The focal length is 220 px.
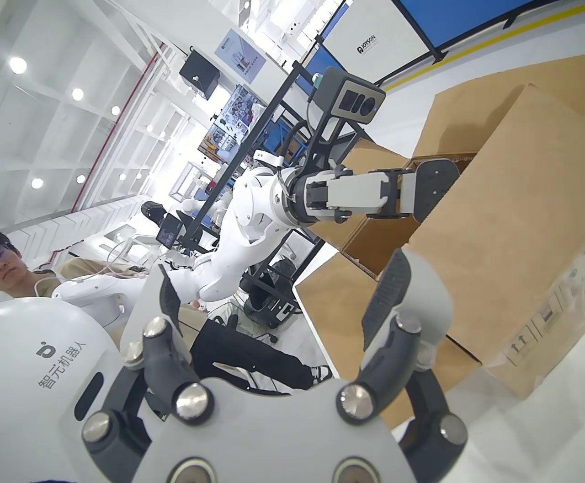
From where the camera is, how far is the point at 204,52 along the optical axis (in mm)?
2890

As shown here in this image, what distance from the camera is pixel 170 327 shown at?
0.08m

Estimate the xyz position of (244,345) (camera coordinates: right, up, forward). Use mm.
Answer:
(-215, -493, 1067)

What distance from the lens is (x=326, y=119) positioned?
0.21 metres

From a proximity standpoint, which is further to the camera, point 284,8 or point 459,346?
point 284,8

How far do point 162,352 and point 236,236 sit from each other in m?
0.29

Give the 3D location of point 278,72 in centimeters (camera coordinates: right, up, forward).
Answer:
(-16.0, 240.8, 297.2)

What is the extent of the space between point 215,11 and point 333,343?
4165mm

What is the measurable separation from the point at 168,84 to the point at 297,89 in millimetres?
2778

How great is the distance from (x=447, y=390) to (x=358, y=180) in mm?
210

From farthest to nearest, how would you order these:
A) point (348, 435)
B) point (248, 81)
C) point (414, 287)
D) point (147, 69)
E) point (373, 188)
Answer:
point (147, 69), point (248, 81), point (373, 188), point (414, 287), point (348, 435)

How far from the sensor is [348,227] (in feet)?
1.52

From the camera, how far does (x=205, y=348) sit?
923 millimetres

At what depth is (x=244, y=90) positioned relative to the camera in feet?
9.76

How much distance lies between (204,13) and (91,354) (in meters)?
4.12

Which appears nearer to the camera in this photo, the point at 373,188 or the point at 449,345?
the point at 373,188

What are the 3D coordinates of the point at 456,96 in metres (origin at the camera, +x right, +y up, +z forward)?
(0.279, 0.247, 0.342)

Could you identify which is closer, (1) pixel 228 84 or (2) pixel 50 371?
(2) pixel 50 371

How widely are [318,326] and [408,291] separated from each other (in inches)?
11.21

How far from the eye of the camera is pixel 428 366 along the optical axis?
0.246 feet

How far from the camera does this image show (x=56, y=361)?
25.5 cm

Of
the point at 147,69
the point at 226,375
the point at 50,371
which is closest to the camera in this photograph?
the point at 50,371

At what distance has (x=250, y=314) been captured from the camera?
1685 millimetres
